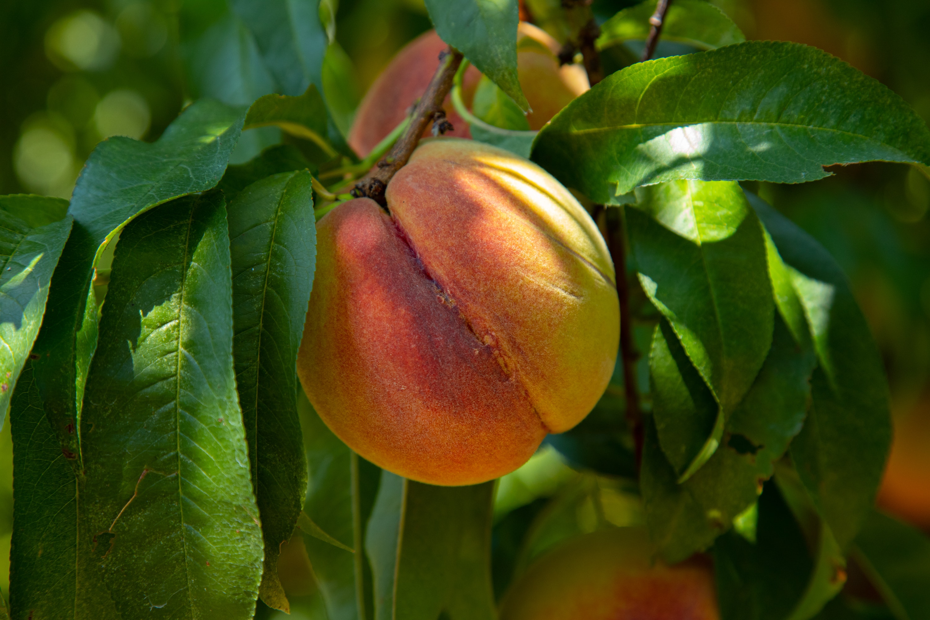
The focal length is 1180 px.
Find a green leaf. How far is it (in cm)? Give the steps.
Pixel: (273, 348)
Endpoints: (270, 178), (273, 605)
Size in the image = √((273 − 270)² + (605 − 178)²) = 427 px
Actual size ≈ 9.2 cm
Distance from the camera = focal length × actual size ÷ size in the image = 1180 × 9.2 ÷ 427 = 25.4 cm
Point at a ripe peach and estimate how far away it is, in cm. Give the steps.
Pixel: (459, 316)
Endpoints: (387, 467), (529, 163)
Size in the image = √((529 − 387)² + (467 − 163)²) = 336 px
Actual size ≈ 7.5 cm
Distance from the camera = focal length × actual size ÷ size in the image = 1180 × 7.5 ÷ 336 = 26.3 cm
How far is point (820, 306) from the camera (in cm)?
32.4
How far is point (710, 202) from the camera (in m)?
0.292
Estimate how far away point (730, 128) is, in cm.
26.8
